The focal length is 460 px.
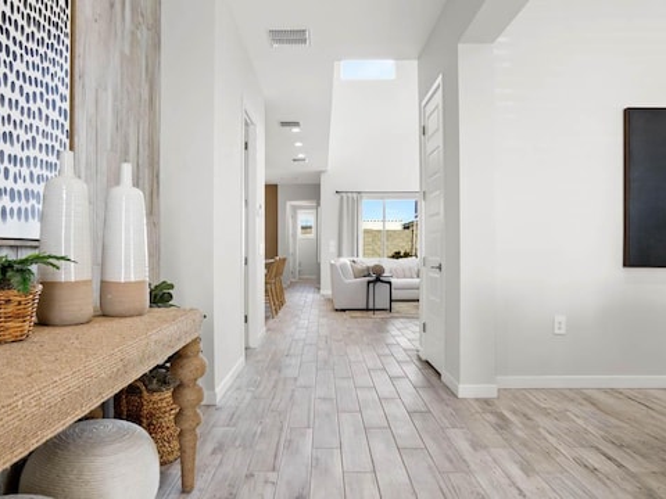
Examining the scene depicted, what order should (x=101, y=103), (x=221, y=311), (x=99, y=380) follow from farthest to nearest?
(x=221, y=311) > (x=101, y=103) > (x=99, y=380)

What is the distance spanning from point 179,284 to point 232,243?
0.66 metres

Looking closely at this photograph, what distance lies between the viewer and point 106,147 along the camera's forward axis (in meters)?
2.06

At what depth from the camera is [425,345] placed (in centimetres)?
402

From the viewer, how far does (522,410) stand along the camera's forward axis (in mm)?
2801

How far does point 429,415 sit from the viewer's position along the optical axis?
2.67m

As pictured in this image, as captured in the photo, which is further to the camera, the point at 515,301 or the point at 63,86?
the point at 515,301

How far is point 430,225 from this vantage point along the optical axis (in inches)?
149

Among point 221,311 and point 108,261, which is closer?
point 108,261

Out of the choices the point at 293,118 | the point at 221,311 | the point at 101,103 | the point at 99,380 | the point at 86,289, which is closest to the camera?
the point at 99,380

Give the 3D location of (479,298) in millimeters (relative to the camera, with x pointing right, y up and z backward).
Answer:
(946, -320, -3050)

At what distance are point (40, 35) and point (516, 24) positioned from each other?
118 inches

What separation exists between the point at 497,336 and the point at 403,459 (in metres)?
1.50

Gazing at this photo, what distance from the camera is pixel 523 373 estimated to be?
130 inches

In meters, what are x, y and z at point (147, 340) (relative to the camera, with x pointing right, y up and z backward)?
(-0.49, -0.24, -1.20)

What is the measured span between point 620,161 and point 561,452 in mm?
2137

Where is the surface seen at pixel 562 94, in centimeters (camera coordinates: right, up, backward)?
(160, 108, -331)

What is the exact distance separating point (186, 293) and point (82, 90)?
132 centimetres

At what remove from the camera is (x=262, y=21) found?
3490 millimetres

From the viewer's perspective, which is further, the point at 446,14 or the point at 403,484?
the point at 446,14

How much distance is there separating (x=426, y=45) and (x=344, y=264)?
4169 millimetres

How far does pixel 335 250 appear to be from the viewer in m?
10.3

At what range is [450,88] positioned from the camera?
3.25m
